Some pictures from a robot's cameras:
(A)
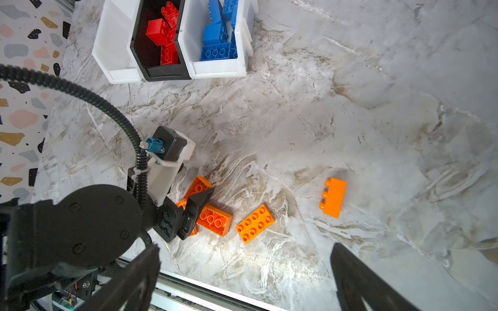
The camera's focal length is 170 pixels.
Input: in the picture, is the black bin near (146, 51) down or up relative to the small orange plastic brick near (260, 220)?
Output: Up.
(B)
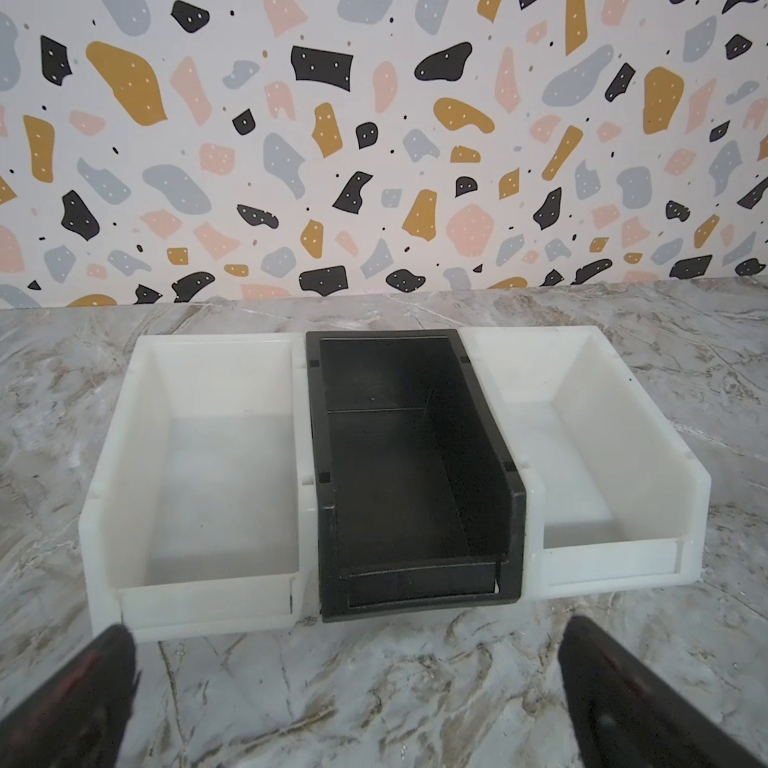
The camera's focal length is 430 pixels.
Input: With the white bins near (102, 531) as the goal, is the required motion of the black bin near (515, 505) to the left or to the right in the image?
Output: Left.
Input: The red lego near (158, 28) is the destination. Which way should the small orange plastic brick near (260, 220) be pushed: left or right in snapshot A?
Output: Left.
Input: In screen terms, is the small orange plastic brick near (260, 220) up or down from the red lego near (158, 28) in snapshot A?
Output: Down.
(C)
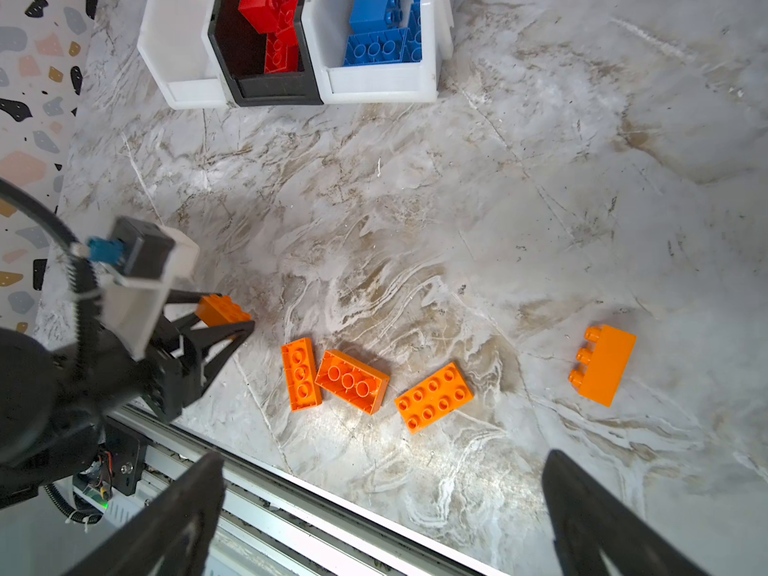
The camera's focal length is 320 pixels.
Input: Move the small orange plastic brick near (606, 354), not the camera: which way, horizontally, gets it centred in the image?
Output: Left.
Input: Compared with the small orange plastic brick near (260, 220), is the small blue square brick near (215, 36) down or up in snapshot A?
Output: Up.
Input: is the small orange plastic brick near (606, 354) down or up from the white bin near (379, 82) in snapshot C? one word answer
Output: Down.
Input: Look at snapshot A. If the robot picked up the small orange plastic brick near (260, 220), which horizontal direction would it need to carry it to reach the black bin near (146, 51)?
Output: Left.
